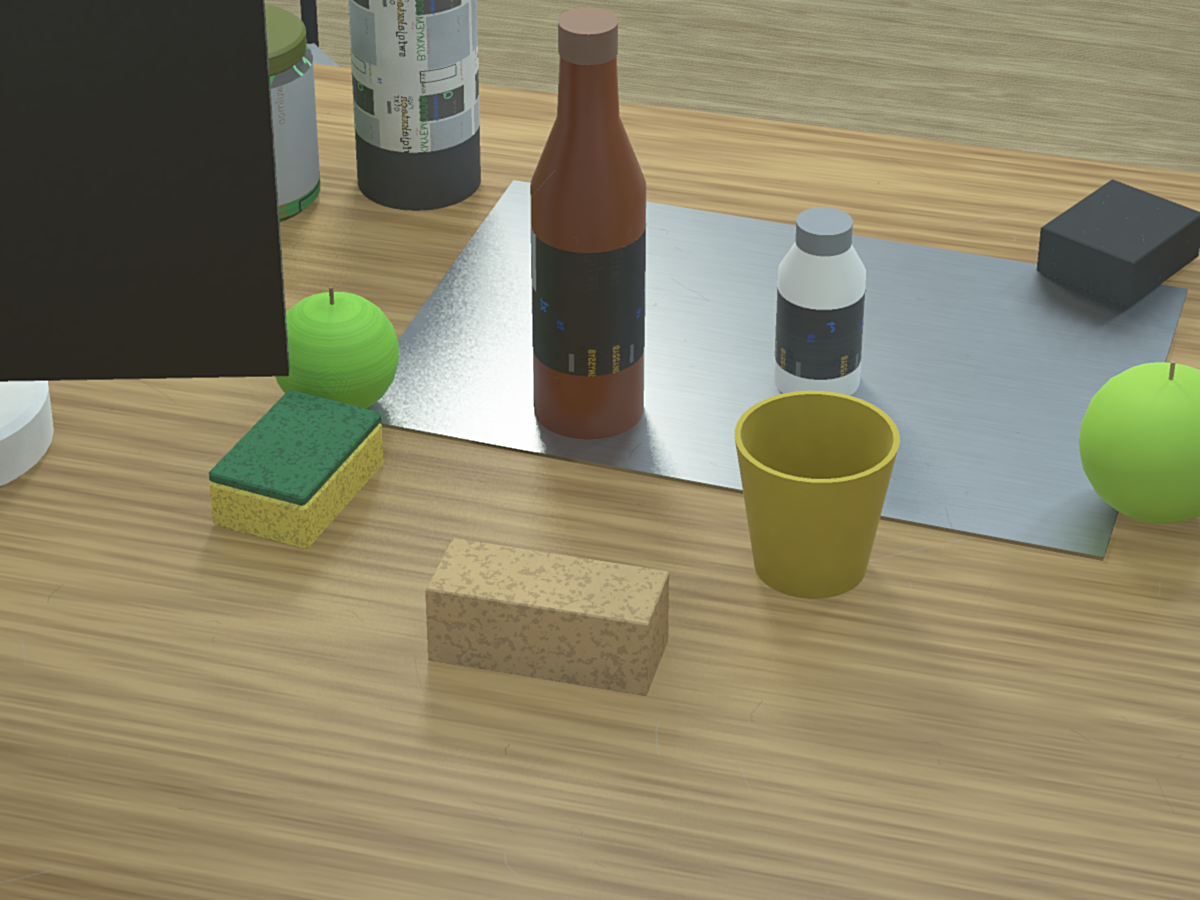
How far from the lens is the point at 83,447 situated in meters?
1.579

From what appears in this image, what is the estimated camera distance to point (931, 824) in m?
1.330

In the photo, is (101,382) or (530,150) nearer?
(101,382)

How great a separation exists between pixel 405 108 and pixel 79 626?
1.443 feet

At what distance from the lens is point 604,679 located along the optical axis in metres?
1.405

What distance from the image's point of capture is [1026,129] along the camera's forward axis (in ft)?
11.817

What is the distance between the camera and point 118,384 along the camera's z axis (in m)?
1.630

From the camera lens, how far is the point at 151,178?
131.7cm

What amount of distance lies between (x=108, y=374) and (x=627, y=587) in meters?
0.262

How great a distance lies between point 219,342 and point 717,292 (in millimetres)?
420

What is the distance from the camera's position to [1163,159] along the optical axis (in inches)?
139.34

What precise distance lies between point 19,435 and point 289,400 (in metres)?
0.141

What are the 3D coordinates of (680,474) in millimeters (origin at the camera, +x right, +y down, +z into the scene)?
(42, 13, 1554)

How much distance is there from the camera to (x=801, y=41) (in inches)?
149.57

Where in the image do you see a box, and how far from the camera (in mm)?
[548,616], 1392 mm

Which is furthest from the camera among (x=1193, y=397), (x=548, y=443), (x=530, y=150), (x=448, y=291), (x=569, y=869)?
(x=530, y=150)

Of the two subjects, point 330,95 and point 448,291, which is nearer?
point 448,291

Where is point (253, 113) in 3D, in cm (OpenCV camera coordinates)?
(-15.2, -14.8, 130.1)
